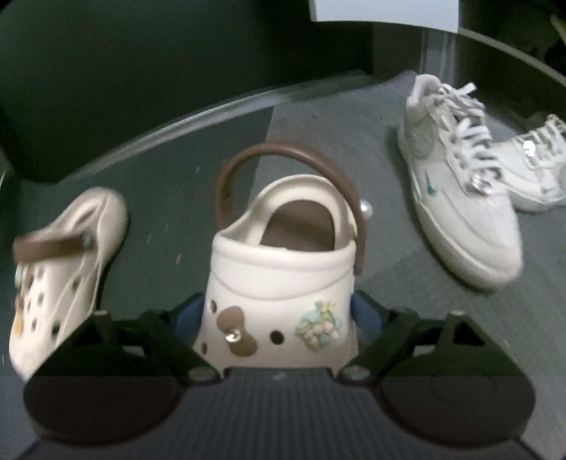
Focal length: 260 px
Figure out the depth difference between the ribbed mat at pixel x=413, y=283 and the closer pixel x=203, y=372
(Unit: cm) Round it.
12 cm
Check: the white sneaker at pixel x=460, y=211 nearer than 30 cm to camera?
yes
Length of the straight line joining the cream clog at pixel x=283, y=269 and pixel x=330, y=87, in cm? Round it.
45 cm
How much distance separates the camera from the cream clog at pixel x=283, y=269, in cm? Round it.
10 cm
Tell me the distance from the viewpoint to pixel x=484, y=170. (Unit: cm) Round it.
16 cm
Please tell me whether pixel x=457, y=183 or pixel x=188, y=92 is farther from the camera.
pixel x=188, y=92
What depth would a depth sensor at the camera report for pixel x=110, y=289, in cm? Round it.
21 cm
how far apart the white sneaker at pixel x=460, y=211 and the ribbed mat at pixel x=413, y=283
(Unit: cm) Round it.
7 cm
